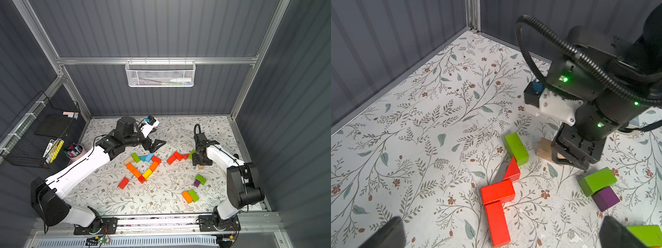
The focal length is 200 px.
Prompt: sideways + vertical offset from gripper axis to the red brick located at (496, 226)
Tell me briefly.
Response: You'd go 0 in left and 9 in down.

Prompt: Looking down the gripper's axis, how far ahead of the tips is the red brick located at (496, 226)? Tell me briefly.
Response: Approximately 6 in.

